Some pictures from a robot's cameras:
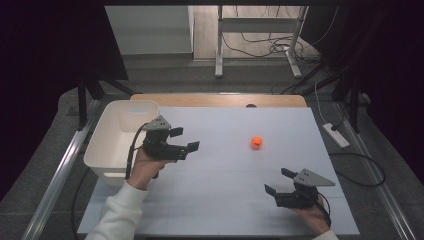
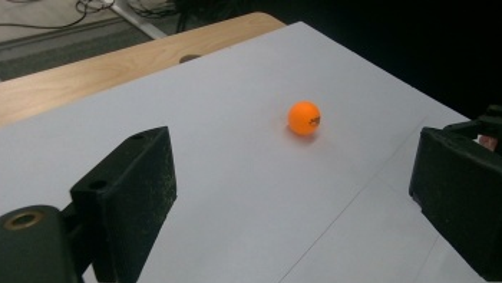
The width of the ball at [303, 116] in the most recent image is 39 millimeters.
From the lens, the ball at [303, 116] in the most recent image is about 366 millimeters away.
